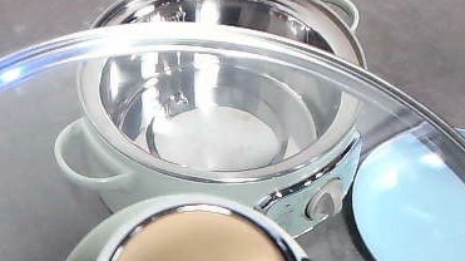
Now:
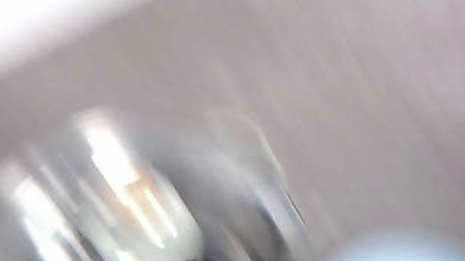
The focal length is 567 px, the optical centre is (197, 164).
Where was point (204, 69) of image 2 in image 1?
out of view
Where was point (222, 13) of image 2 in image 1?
out of view
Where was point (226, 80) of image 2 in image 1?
out of view
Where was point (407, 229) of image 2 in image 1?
out of view
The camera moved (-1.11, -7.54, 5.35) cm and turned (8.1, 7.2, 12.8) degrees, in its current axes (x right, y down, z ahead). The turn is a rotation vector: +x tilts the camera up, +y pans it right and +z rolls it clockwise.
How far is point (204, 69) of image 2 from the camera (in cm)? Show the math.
Match in image 1: out of view, so can't triangulate
Estimated depth ≈ 78.7 cm
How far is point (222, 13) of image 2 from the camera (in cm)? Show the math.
Match in image 1: out of view, so can't triangulate
Estimated depth ≈ 87.7 cm
